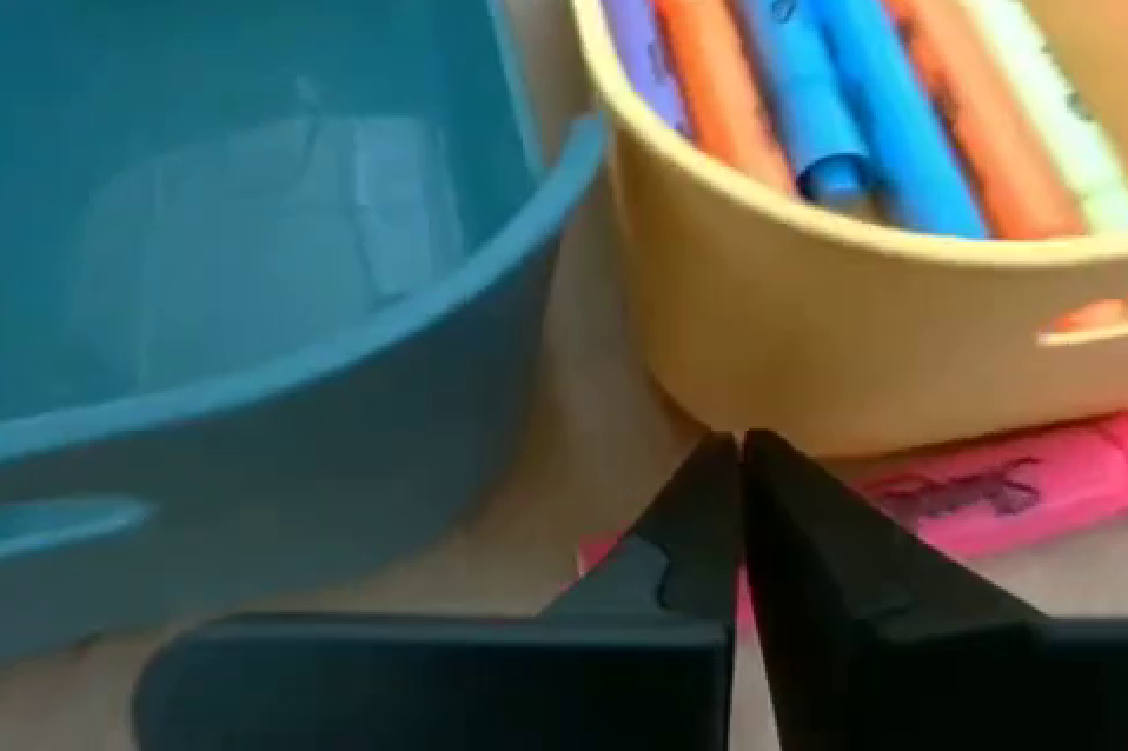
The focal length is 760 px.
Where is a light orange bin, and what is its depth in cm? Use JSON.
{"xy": [839, 330], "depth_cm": 8.8}
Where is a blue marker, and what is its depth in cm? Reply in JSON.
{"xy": [929, 196], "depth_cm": 15.4}
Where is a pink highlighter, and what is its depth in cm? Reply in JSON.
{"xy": [1013, 490], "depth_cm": 12.7}
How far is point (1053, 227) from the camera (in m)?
0.15
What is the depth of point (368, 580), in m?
0.12
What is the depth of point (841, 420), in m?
0.11
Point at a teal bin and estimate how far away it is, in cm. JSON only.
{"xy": [239, 205], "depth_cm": 16.2}
